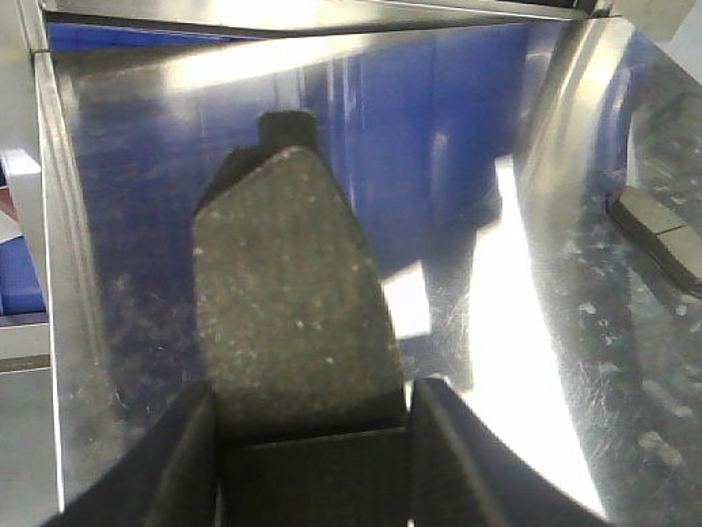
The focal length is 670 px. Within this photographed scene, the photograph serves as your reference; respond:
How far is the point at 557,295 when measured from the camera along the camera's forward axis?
0.465 metres

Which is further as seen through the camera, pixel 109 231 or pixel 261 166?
pixel 109 231

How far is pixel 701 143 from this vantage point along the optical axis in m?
0.617

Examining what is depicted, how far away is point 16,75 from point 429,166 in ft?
1.198

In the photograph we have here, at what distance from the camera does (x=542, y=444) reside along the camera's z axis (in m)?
0.384

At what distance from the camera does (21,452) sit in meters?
1.026

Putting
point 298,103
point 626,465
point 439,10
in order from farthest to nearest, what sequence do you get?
point 439,10 > point 298,103 > point 626,465

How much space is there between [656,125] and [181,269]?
0.454 m

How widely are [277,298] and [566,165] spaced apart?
0.502 meters

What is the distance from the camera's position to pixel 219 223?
4.38 inches

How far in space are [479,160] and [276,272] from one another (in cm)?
46.5

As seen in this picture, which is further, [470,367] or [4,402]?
[4,402]

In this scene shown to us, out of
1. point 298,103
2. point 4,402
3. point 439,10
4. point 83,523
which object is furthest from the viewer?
point 4,402

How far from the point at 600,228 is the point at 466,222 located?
0.343ft

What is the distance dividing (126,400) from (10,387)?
86.5 centimetres

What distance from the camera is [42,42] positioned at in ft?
1.852

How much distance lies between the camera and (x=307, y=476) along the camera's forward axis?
115 millimetres

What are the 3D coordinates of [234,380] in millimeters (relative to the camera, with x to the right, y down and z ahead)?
(-20, 20, 113)

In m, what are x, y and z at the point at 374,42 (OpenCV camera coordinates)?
(0.023, -0.216, 0.657)

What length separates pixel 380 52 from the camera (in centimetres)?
64.7

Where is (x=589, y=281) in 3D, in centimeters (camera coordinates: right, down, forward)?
(16.6, 1.2, 47.8)

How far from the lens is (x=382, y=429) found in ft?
0.381

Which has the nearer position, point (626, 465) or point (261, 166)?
point (261, 166)
